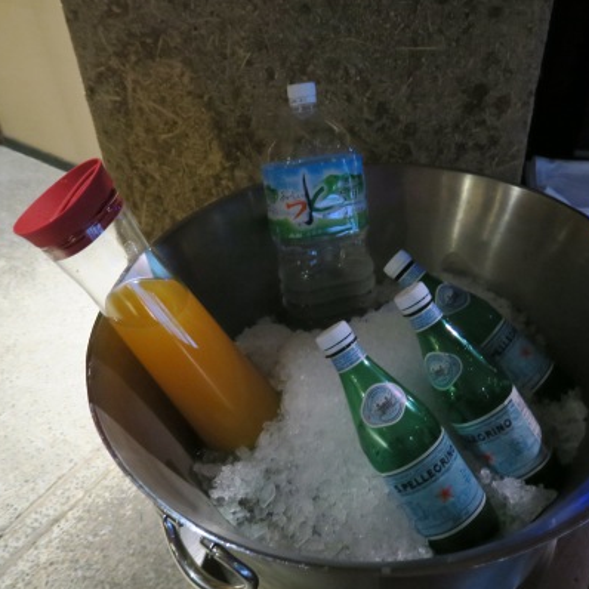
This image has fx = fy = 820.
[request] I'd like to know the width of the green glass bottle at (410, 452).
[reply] Something like 6.0 cm.
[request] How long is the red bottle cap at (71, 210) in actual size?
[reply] I'd say 7.4 cm.
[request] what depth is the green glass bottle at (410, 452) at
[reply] I'd estimate 64.1 cm.
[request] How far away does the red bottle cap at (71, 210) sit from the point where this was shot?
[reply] The red bottle cap at (71, 210) sits about 58.8 cm away.
